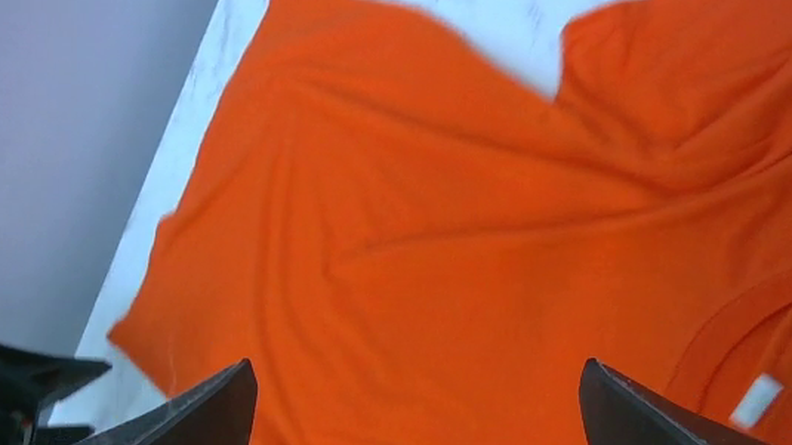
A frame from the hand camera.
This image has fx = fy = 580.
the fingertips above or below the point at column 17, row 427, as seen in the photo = above
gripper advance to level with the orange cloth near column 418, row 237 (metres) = 0.24
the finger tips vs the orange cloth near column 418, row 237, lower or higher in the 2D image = lower
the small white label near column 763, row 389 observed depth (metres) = 0.31
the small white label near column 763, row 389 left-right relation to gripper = right
